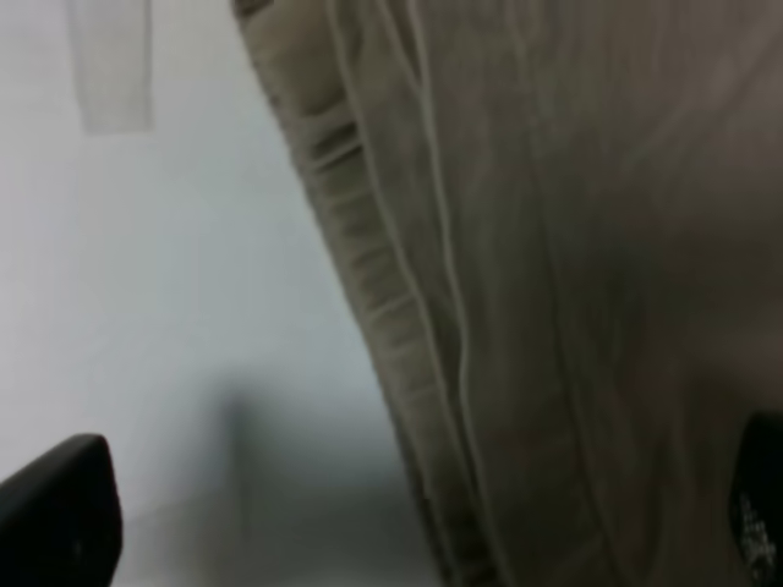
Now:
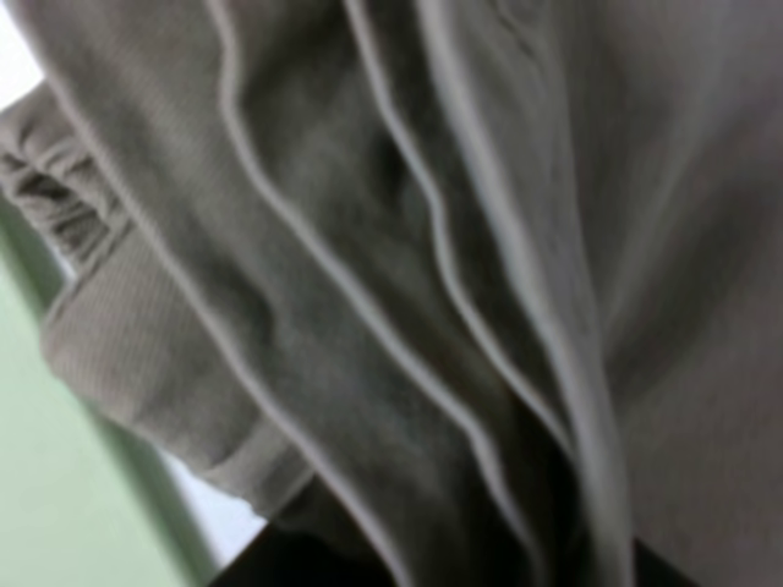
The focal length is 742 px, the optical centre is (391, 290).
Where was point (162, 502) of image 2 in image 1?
out of view
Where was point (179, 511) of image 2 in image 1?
out of view
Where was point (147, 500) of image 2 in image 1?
out of view
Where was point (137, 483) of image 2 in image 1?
out of view
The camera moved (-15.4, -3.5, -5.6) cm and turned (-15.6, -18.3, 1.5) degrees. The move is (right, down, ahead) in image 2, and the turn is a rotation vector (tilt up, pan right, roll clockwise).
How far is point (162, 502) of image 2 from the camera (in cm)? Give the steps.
Same point in image 1: out of view, so can't triangulate
Depth: about 25.4 cm
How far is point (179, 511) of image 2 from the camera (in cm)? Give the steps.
Same point in image 1: out of view, so can't triangulate
Depth: about 25.6 cm
